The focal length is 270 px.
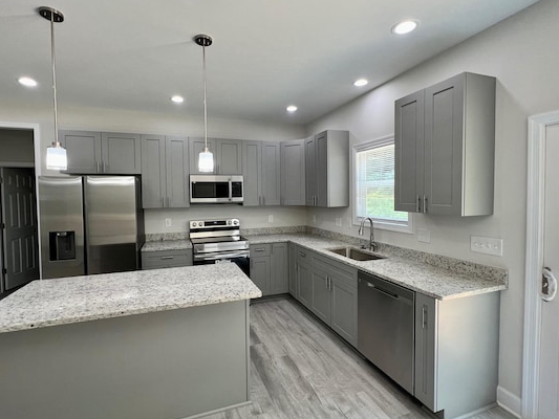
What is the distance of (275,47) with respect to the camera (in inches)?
86.4

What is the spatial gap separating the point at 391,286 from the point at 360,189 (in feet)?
5.44

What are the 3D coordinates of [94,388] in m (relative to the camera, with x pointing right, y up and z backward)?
(-1.15, -1.11, -1.65)

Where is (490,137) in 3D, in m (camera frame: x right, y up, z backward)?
(1.51, 0.52, -2.06)

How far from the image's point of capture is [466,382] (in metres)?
1.99

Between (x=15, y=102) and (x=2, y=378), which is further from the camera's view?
(x=15, y=102)

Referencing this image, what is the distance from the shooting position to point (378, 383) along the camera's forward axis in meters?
2.30

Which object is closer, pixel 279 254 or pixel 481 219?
pixel 481 219

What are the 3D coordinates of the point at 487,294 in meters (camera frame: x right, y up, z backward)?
(1.46, -0.60, -2.03)

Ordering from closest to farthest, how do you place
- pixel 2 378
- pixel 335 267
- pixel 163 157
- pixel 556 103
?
pixel 2 378
pixel 556 103
pixel 335 267
pixel 163 157

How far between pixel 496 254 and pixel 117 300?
103 inches

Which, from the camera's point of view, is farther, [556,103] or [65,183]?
[65,183]

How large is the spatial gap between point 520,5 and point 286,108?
96.4 inches

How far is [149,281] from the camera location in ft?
6.51

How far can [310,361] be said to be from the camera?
2.59 metres

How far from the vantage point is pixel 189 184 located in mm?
3859

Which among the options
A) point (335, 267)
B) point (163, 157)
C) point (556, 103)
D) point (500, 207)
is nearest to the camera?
point (556, 103)

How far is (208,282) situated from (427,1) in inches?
91.4

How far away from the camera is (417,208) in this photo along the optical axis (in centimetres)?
233

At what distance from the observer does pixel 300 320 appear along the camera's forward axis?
3471 millimetres

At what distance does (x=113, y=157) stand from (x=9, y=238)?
8.48 ft

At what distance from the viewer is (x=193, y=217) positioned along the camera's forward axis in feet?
13.8

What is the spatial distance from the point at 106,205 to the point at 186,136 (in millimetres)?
1409
